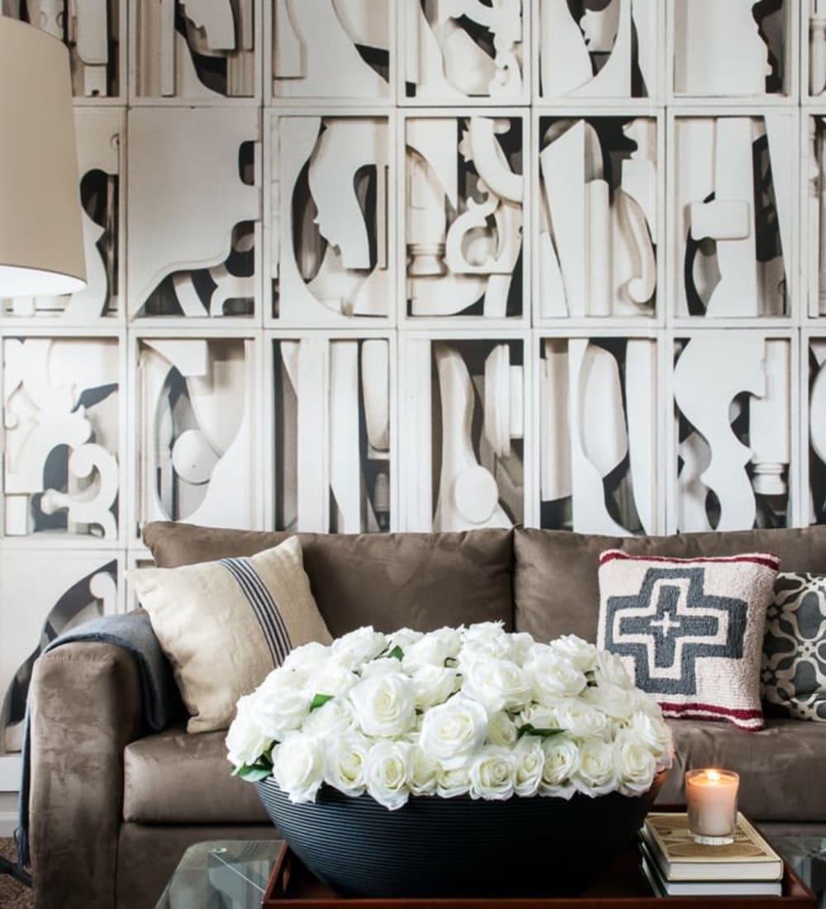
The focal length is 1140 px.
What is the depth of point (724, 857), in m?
1.541
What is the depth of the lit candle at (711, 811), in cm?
159.2
